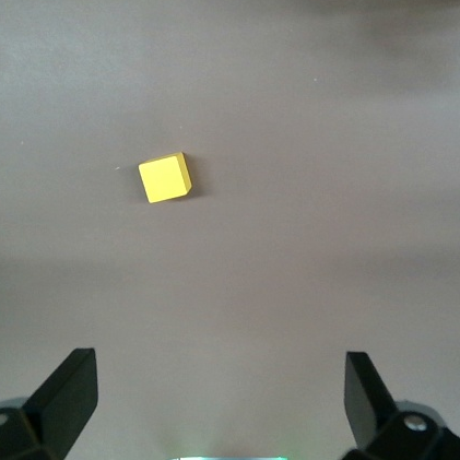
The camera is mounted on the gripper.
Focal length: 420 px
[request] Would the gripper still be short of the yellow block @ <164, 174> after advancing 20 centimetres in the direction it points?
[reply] yep
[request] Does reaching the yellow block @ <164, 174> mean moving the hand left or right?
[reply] left
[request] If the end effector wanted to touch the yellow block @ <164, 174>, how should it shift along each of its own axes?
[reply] 9.3 centimetres to the left / 6.0 centimetres up / 36.0 centimetres forward
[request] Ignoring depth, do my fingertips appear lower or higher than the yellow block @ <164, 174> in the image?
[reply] lower
